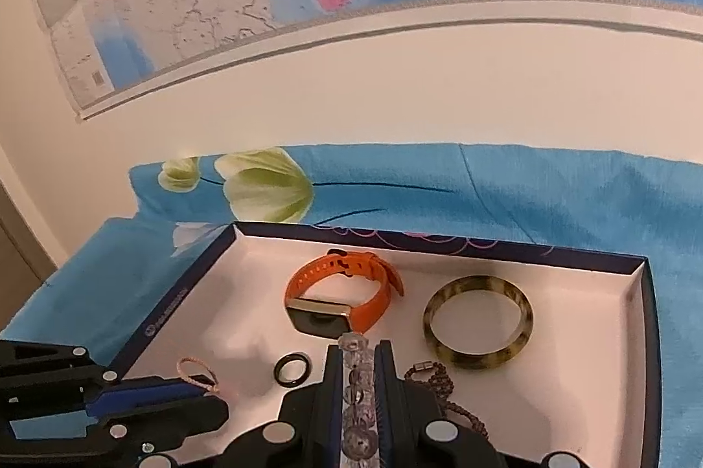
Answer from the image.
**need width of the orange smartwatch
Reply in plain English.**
About 6.7 cm, judging by the image.

